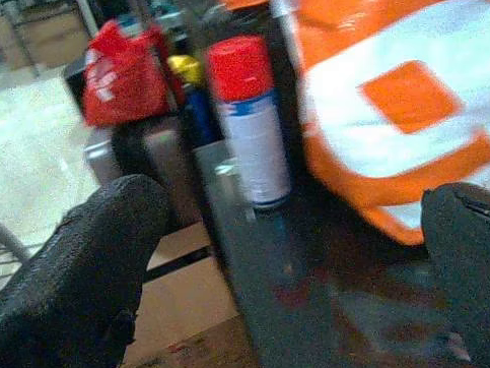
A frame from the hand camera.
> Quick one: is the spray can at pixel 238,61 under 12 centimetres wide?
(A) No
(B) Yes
B
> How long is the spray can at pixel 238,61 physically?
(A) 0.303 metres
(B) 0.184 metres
B
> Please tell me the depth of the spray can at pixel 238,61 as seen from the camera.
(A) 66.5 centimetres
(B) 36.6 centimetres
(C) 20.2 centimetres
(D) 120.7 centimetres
B
